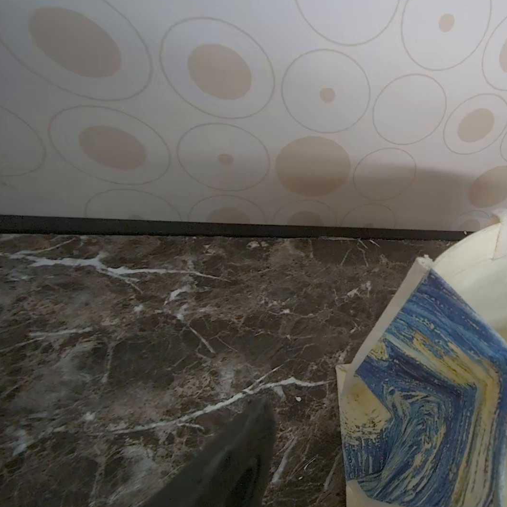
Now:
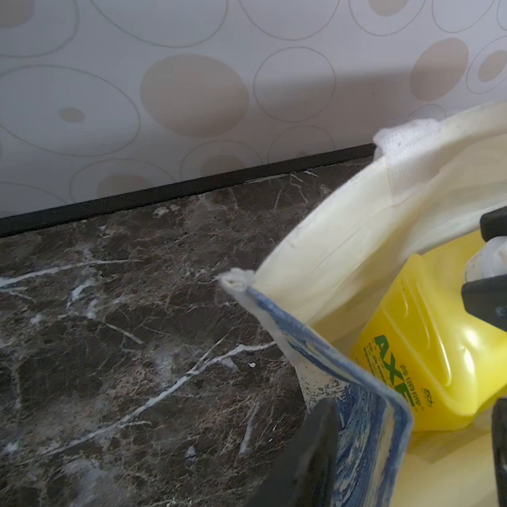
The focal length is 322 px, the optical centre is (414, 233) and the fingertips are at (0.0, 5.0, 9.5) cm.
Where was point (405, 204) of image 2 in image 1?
[496, 263]
